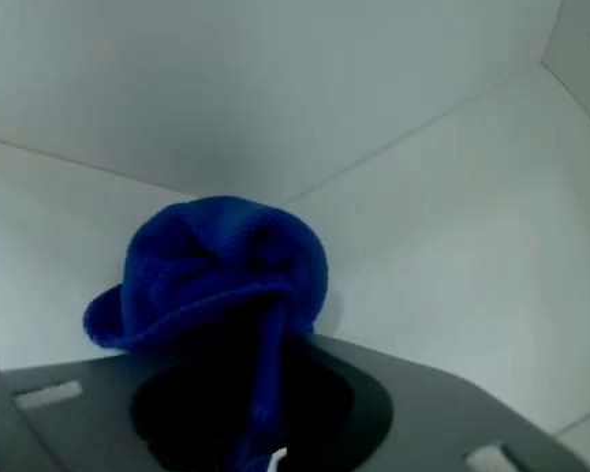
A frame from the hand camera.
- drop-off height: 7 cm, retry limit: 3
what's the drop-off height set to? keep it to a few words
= 7 cm
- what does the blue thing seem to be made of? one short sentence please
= it seems to be made of a soft, fuzzy fabric like microfiber.
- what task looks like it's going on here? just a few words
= gripping and moving a cloth
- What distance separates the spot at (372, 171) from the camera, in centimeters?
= 14.9
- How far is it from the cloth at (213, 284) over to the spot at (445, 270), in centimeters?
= 14.3
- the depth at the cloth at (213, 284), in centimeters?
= 9.9
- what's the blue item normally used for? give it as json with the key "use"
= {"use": "wiping and drying surfaces"}
